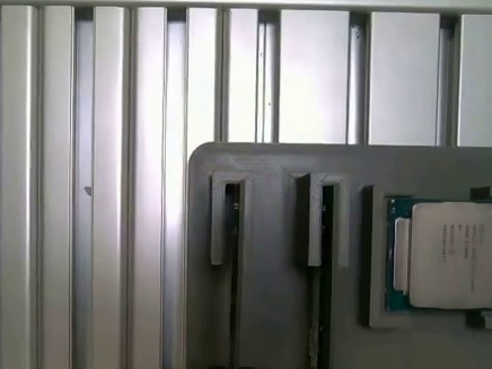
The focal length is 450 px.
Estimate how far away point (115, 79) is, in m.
0.19
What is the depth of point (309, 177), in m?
0.17
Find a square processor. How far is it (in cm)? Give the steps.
Position in the image: (450, 248)
Edges: (451, 309), (453, 201)
Size in the image = √((453 − 451)² + (309 − 201)²) = 108 px
Actual size ≈ 4.3 cm
Distance from the camera = focal length × actual size ÷ size in the image = 450 × 4.3 ÷ 108 = 17.9 cm
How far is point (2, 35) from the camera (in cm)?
19.0
